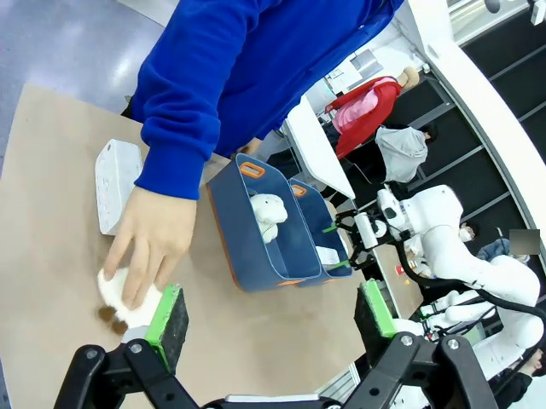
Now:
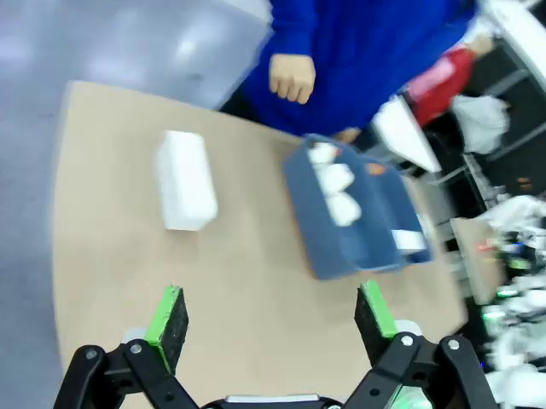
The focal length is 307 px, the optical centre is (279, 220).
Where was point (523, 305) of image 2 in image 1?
[444, 321]
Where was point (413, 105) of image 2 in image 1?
[336, 135]
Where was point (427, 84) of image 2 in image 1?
[352, 116]
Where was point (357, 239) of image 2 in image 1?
[282, 255]
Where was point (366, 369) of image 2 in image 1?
[298, 377]
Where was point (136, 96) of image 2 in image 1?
[80, 105]
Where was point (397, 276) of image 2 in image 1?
[321, 292]
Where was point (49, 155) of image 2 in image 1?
out of view
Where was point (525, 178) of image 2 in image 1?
hidden
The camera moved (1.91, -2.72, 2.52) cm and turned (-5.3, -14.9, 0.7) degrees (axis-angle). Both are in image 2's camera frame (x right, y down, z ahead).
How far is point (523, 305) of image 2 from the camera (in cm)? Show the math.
In image 1: (444, 321)
Lens distortion: too large to triangulate
Estimated depth ≈ 138.4 cm
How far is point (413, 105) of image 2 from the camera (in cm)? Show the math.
In image 1: (336, 135)
Lens distortion: too large to triangulate
Estimated depth ≈ 233.7 cm
